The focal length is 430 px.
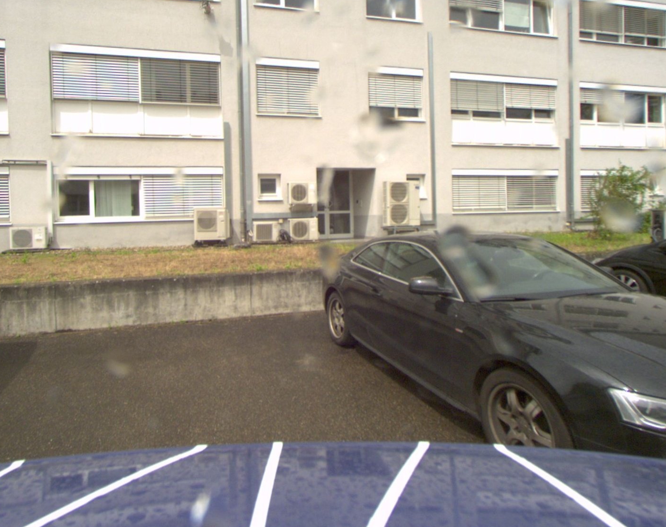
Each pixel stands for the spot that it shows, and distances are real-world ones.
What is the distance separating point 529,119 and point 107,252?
1556 centimetres

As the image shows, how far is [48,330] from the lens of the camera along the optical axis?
5416 millimetres

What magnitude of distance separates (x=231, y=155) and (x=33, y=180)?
16.3ft

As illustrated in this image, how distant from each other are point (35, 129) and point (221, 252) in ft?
18.4

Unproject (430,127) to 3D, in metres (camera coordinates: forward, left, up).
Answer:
(13.58, -2.93, 4.23)

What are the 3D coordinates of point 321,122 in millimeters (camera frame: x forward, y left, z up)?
(12198, 377, 4042)

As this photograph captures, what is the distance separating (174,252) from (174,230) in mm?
691

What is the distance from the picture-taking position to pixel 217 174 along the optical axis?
11.3 metres

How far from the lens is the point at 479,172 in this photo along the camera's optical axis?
14.5m

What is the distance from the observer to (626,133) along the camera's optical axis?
16757mm

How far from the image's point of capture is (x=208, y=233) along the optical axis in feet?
36.0

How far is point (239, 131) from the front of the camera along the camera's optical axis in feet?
37.1

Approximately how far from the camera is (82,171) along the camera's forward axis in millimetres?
10091

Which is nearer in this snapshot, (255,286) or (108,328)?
(108,328)

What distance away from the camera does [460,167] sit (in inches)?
557

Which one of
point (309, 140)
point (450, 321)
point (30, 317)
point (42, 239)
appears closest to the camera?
point (450, 321)

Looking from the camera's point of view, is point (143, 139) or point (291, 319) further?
point (143, 139)

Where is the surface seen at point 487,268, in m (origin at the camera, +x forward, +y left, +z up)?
(3.91, -1.29, -0.03)

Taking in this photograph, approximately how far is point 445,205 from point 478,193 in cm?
133

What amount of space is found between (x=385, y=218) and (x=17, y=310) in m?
9.71

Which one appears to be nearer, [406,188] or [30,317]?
[30,317]

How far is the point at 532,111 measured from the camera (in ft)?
49.4

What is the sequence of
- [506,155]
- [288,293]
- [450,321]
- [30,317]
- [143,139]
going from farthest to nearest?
1. [506,155]
2. [143,139]
3. [288,293]
4. [30,317]
5. [450,321]
